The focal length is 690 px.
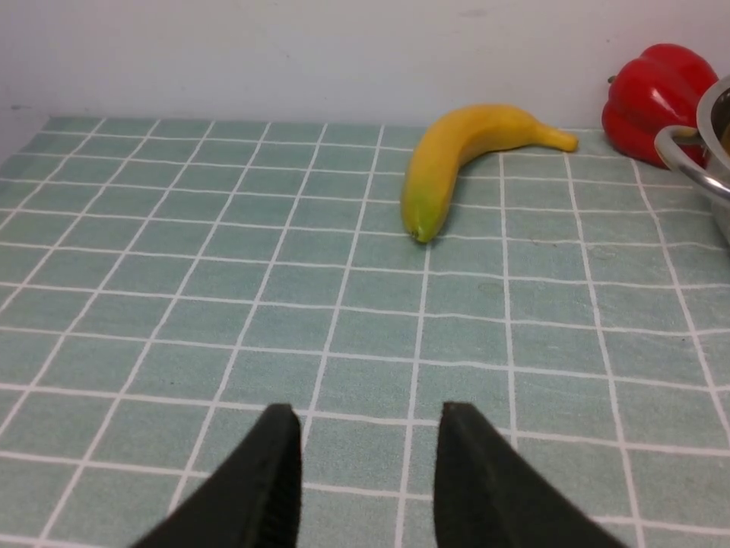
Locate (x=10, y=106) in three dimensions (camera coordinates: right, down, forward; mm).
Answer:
(-298, -140, 578)

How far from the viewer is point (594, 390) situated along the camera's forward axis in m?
0.322

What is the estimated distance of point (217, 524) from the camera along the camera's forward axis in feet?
0.252

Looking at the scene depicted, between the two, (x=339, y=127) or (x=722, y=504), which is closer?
(x=722, y=504)

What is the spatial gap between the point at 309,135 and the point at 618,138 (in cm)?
23.0

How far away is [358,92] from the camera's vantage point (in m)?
0.544

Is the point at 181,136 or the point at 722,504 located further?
the point at 181,136

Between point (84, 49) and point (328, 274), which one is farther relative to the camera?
point (84, 49)

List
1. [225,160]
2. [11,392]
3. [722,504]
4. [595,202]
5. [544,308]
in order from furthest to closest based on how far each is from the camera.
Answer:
[225,160] → [595,202] → [544,308] → [11,392] → [722,504]

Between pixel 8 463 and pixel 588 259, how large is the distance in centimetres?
31.7

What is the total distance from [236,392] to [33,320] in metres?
0.128

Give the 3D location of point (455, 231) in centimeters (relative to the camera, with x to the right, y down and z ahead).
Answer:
(5.6, -2.6, 43.0)

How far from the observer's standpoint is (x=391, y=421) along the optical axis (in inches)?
12.12

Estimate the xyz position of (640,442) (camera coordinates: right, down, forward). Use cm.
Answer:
(11.9, 7.3, 29.8)

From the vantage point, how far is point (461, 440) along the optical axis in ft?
0.326

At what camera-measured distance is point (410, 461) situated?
290 mm

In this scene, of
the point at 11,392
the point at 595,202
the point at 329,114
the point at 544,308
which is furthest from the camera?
the point at 329,114

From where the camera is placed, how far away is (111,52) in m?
0.541

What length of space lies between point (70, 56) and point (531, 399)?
1.472 feet

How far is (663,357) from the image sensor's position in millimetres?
339

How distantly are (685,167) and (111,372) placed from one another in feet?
0.971

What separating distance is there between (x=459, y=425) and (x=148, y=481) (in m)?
0.217

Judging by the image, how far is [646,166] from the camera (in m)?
0.493
